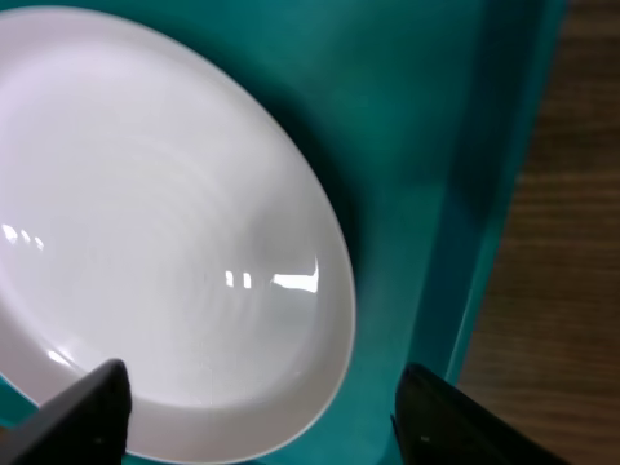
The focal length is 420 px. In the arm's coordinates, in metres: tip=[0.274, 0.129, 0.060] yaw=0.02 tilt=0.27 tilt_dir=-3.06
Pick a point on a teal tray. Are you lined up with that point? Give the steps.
Teal tray: pixel (397, 83)
Spot straight below the gripper: (309, 257)
Gap right in the picture ≈ 0.022 m
Gap up in the picture ≈ 0.060 m
Picture right, in the arm's axes = (cos(yaw), sin(yaw)) = (cos(0.02), sin(0.02)) = (1.000, 0.020)
Picture up, in the arm's axes = (-sin(yaw), cos(yaw)) = (-0.020, 1.000)
Move = gap right · picture right + gap up · picture up = 0.022 · (1.000, 0.020) + 0.060 · (-0.020, 1.000) = (0.021, 0.060) m
Goal = tip + move = (0.274, 0.129) + (0.021, 0.060) = (0.295, 0.189) m
Length of the move = √(0.021² + 0.060²) = 0.064 m
Lined up (within 0.02 m)? 0.064 ≥ 0.02, so no
